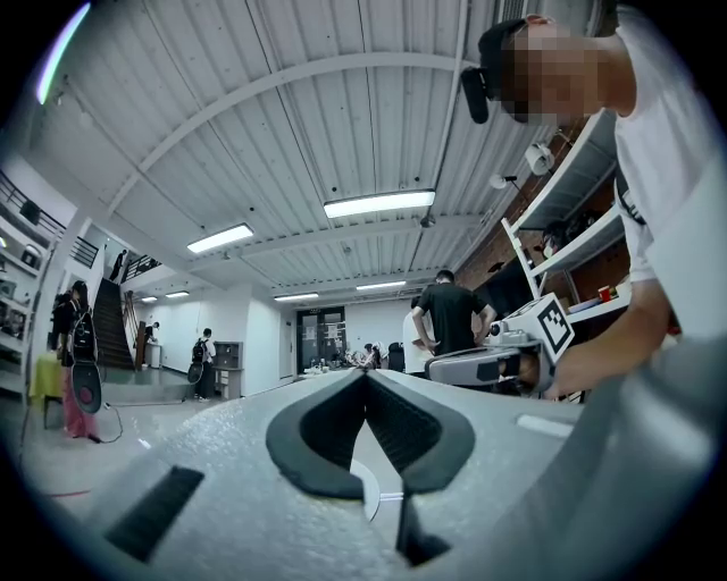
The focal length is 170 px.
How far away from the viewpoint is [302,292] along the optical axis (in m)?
4.56

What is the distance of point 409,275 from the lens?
437.0cm

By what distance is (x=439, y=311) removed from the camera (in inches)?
59.06

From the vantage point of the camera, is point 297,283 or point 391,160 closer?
point 391,160

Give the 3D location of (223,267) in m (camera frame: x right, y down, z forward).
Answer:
(-3.173, -0.468, 3.224)

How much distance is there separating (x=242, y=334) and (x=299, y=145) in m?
3.98

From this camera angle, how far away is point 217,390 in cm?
295.1

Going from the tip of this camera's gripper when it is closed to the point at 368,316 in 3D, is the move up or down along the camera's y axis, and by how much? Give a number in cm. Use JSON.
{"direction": "down", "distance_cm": 72.0}

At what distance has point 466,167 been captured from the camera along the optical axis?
172.0cm

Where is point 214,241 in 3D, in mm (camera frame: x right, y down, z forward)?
(-2050, -642, 1866)

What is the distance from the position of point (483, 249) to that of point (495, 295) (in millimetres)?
1031

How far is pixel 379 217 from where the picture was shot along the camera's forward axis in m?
2.53

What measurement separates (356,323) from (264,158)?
4063mm

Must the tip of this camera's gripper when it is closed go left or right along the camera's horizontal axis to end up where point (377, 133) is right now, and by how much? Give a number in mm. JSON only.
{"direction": "right", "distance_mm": 128}

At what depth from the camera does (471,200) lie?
2250 millimetres

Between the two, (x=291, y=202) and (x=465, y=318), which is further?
(x=291, y=202)

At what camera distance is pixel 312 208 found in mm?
2219

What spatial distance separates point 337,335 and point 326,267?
6.148 feet

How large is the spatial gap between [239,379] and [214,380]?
749 mm

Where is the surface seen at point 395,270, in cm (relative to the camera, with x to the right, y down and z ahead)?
(81.7, -44.4, 432.8)

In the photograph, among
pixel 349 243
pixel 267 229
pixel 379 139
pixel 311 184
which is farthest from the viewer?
pixel 349 243

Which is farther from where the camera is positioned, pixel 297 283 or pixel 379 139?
pixel 297 283

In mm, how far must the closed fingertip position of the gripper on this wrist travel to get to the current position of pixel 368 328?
4557

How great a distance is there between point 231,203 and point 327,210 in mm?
1424

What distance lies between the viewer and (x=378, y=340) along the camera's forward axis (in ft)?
14.54

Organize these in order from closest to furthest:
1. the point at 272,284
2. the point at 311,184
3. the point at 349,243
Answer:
1. the point at 311,184
2. the point at 349,243
3. the point at 272,284

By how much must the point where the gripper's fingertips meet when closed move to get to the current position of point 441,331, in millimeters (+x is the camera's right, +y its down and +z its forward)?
(699, 351, 1356)
